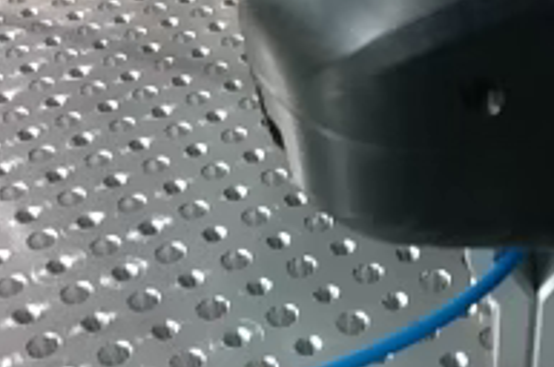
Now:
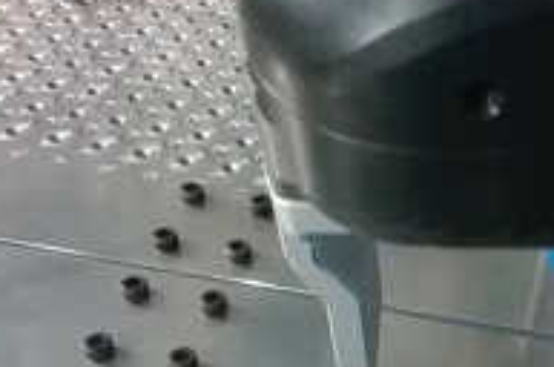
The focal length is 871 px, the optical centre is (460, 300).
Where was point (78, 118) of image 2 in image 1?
out of view
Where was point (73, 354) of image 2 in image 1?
out of view
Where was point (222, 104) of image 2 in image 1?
out of view
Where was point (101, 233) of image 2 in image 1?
out of view
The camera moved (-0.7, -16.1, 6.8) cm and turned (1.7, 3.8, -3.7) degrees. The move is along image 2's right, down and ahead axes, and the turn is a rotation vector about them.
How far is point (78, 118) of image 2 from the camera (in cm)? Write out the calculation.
Match in image 1: out of view, so can't triangulate
Estimated depth ≈ 41.0 cm
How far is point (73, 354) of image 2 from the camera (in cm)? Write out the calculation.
Match in image 1: out of view, so can't triangulate
Estimated depth ≈ 31.2 cm
